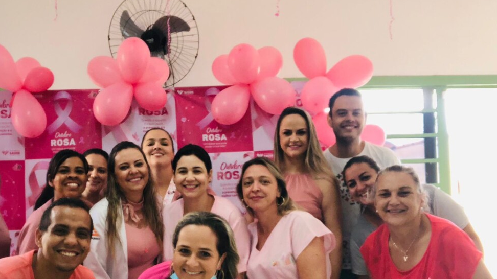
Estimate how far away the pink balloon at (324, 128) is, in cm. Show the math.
Edge pixels: (318, 113), (329, 146)
Physical span ≈ 22.6 cm
Apparent span = √((329 - 318)² + (146 - 113)²) = 35 px
Focal length ≈ 430 px
Depth = focal length · physical span / apparent span = 430 · 22.6 / 35 = 277.7 cm
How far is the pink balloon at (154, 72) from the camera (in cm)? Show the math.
Edge pixels: (155, 57), (143, 83)
Physical span ≈ 18.6 cm
Apparent span = √((155 - 143)² + (83 - 57)²) = 29 px
Depth = focal length · physical span / apparent span = 430 · 18.6 / 29 = 275.8 cm
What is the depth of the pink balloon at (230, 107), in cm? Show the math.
Edge pixels: (230, 86), (230, 124)
Physical span ≈ 24.1 cm
Apparent span = 124 - 86 = 38 px
Depth = focal length · physical span / apparent span = 430 · 24.1 / 38 = 272.7 cm
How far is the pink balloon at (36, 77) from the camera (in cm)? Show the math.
Edge pixels: (24, 80), (54, 80)
Physical span ≈ 19.1 cm
Apparent span = 54 - 24 = 30 px
Depth = focal length · physical span / apparent span = 430 · 19.1 / 30 = 273.8 cm
